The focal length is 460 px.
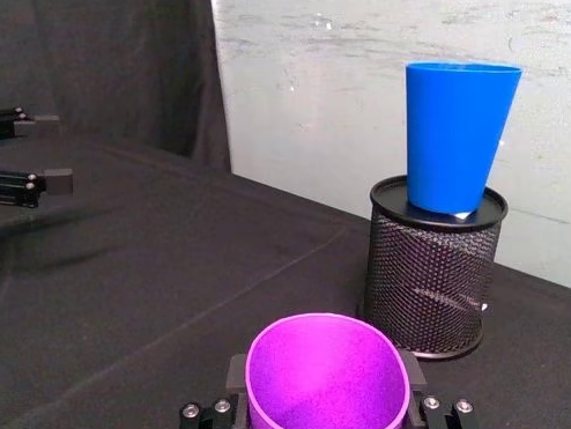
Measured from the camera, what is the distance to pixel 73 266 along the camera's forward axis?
40.2 centimetres

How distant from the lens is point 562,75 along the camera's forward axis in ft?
1.851

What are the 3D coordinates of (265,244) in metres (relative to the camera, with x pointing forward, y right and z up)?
(0.442, -0.019, -0.029)

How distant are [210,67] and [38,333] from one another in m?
0.797

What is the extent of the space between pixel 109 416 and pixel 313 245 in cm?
24.3

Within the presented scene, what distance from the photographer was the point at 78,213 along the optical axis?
509mm

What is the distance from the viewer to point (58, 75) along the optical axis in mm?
796

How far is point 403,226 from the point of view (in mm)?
268

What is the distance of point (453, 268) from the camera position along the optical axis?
0.267 metres

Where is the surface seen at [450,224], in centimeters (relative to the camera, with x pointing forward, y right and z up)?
(25.4, 9.3, -0.6)

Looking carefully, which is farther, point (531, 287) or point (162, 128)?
point (162, 128)

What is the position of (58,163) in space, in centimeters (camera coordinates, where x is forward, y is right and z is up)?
(67.6, -33.6, 7.5)

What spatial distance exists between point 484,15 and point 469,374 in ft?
1.681

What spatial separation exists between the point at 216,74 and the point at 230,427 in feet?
3.180

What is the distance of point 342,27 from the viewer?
2.529ft

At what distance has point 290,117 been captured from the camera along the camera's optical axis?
0.921 meters

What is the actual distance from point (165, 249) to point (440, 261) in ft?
0.869

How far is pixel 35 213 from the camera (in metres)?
0.509

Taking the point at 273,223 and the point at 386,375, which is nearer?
the point at 386,375

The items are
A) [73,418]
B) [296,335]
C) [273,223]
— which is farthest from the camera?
[273,223]

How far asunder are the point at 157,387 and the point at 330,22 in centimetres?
69.3

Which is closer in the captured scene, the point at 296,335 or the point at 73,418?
the point at 296,335

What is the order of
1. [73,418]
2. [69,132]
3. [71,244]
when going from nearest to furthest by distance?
[73,418]
[71,244]
[69,132]
